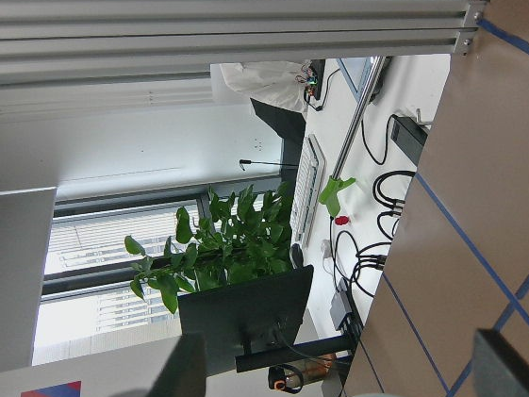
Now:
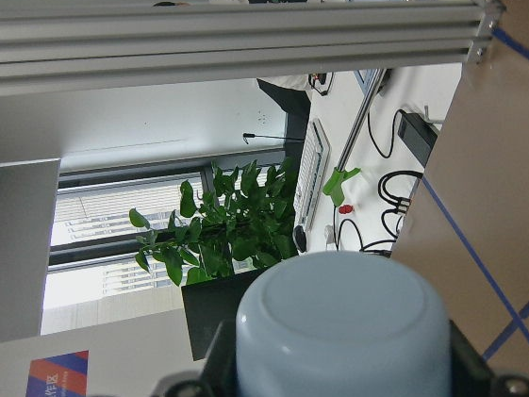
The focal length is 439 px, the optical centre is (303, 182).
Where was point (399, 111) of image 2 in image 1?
[392, 116]
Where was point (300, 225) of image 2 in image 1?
[297, 243]
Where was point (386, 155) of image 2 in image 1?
[380, 161]
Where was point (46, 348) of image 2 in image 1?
[38, 379]
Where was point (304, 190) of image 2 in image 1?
[300, 205]
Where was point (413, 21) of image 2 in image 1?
[402, 10]
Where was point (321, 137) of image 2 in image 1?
[316, 151]
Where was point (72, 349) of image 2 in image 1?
[64, 379]
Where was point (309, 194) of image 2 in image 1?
[305, 210]
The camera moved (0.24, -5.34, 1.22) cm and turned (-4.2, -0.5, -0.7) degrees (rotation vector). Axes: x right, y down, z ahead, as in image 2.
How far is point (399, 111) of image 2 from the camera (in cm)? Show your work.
In image 1: (392, 116)
Lens distortion: small
Without the rotation = (392, 116) rotated by (4.2, 0.5, 0.7) degrees = (398, 84)
Parallax in y = 84 − 111 = -27 px
Pixels from centre = 84 − 182 = -98 px
Depth = (focal length × move down − pixels from centre × move ahead) / parallax = (439 × (-5.34) − (-98) × 1.22) / (-27) = (-2344.26 − (-119.56)) / (-27) = -2224.7 / (-27) = 82.4 cm
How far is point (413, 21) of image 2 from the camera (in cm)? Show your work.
In image 1: (402, 10)
Lens distortion: small
Without the rotation = (402, 10) rotated by (4.2, 0.5, 0.7) degrees = (412, -27)
Parallax in y = -27 − 21 = -48 px
Pixels from centre = -27 − 182 = -209 px
Depth = (focal length × move down − pixels from centre × move ahead) / parallax = (439 × (-5.34) − (-209) × 1.22) / (-48) = (-2344.26 − (-254.98)) / (-48) = -2089.28 / (-48) = 43.5 cm
